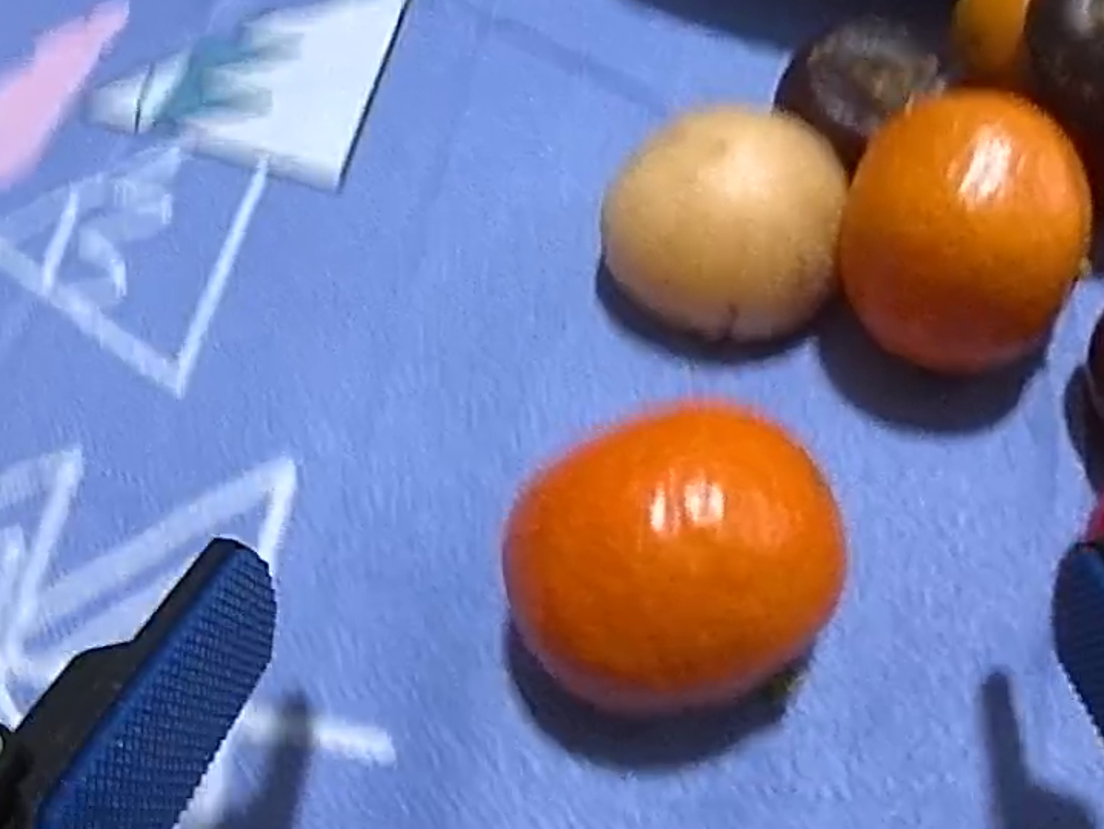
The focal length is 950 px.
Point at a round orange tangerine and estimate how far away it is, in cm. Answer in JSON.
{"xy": [672, 554], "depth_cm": 10.7}
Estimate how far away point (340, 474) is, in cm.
16.3
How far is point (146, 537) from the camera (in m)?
0.16
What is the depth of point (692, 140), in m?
0.17
